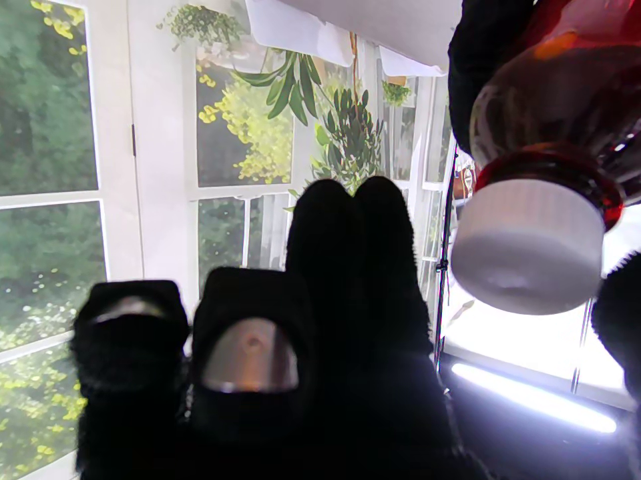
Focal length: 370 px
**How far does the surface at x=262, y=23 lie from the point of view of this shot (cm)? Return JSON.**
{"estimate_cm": 54.7}

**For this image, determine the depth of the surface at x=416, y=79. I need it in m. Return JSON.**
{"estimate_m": 1.089}

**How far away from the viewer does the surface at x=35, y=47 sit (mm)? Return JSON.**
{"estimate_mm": 339}

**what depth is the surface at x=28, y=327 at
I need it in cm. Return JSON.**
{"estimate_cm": 38.5}

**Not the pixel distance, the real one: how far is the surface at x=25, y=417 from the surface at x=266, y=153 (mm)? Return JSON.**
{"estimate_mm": 485}

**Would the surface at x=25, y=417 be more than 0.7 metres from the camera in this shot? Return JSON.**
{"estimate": false}

